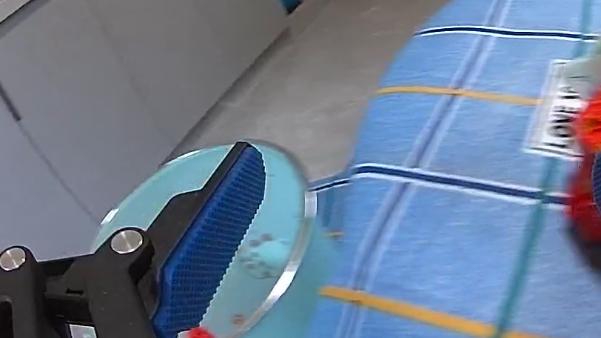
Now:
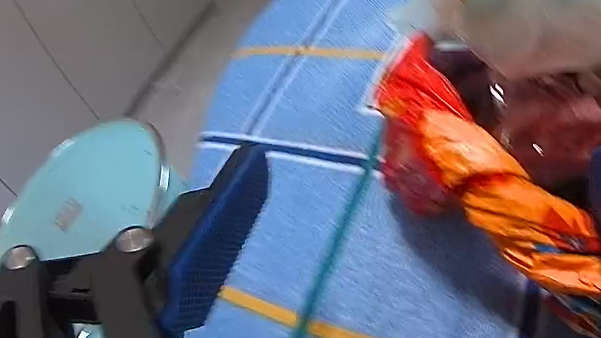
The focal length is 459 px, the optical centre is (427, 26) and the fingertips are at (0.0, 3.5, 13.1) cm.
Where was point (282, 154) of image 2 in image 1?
[456, 187]
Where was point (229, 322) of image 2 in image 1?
out of view
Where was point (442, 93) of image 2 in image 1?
out of view
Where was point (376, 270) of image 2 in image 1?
[562, 287]
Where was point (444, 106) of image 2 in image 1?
out of view
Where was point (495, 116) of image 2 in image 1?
out of view
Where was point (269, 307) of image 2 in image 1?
[462, 322]
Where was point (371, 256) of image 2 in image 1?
[555, 275]
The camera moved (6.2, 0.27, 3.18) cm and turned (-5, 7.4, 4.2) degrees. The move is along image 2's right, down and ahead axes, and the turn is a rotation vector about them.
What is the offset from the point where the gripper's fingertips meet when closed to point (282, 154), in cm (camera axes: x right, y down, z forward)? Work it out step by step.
Same point in image 1: (456, 187)
Lens distortion: too large to triangulate
Estimated depth ≈ 21.3 cm
Right of the camera ≈ -7.2 cm
Down from the camera ≈ 6.4 cm
Offset = (right, down, depth) - fingertips = (-7.2, 6.4, 21.3) - (0.0, 3.5, 13.1) = (-7.2, 2.9, 8.2) cm
Would the fingertips close on that exact spot? no
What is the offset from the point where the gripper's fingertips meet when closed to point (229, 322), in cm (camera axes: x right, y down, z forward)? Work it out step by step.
Same point in image 1: out of view, so can't triangulate
Estimated depth ≈ 14.1 cm
Right of the camera ≈ -7.9 cm
Down from the camera ≈ 11.8 cm
Offset = (right, down, depth) - fingertips = (-7.9, 11.8, 14.1) - (0.0, 3.5, 13.1) = (-7.9, 8.3, 1.0) cm
Would the fingertips close on that exact spot? no
